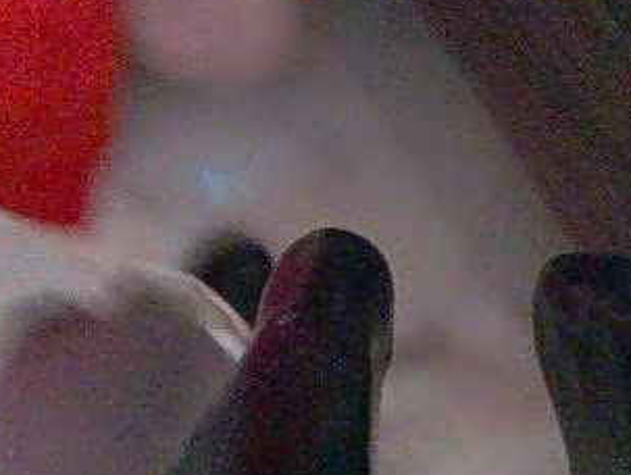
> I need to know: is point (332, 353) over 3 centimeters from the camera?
Yes
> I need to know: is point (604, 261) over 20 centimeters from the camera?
No
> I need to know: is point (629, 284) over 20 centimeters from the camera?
No
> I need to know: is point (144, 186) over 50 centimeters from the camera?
Yes
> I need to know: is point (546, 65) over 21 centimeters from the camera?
Yes
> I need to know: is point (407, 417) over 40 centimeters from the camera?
Yes
